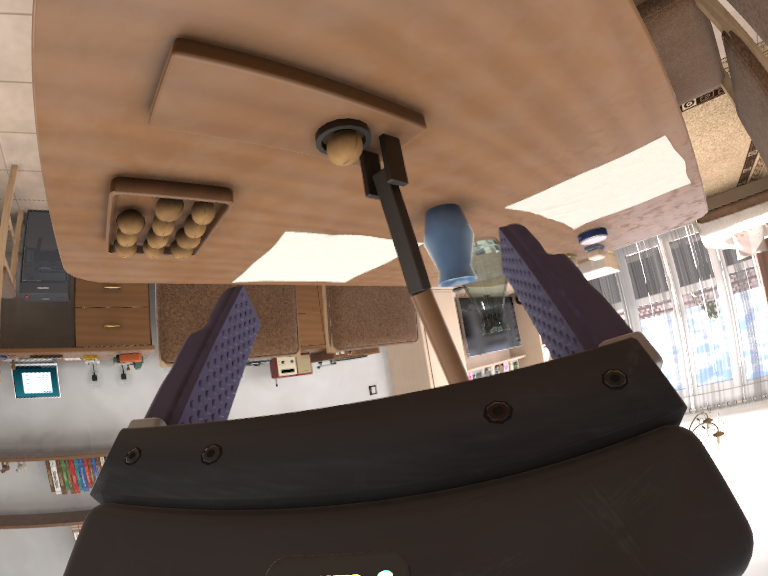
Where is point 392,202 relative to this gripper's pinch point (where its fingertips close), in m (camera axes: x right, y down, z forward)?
(0.012, -0.074, 0.199)

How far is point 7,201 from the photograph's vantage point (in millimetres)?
1073

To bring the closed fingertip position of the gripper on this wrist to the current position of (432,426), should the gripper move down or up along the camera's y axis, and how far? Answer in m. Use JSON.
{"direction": "down", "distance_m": 0.026}

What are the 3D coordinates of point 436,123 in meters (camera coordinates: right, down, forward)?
(0.054, -0.170, 0.378)

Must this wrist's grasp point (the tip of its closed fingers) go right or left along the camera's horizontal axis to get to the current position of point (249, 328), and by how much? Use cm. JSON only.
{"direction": "left", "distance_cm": 4.9}

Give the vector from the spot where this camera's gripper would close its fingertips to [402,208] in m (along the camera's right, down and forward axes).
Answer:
(0.021, -0.068, 0.199)

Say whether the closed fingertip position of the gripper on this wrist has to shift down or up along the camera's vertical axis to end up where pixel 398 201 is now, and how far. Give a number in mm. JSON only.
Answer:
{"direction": "up", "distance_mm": 75}

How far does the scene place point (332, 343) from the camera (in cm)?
124.3

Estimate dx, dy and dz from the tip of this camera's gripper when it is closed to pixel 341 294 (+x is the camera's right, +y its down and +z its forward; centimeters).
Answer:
(-13.5, 2.5, 112.6)

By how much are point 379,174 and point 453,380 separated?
20.3cm

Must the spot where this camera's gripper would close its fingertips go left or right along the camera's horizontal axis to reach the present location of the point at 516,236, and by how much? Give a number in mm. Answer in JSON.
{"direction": "right", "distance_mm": 51}

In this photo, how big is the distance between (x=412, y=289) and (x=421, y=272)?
0.018 metres

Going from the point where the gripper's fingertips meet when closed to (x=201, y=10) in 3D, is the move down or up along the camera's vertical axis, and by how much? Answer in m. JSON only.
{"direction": "up", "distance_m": 0.175}

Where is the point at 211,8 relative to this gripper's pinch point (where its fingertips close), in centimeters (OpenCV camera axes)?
(-10.6, -17.6, 3.8)

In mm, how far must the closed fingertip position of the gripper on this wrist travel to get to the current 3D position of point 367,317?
1199

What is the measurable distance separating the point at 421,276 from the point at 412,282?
11 mm

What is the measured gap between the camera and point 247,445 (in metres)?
0.063

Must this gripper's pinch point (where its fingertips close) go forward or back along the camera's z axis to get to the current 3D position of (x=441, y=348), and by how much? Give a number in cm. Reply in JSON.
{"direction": "forward", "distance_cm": 19.4}

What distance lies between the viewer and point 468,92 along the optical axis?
1.084ft

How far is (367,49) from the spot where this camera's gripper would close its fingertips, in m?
0.209
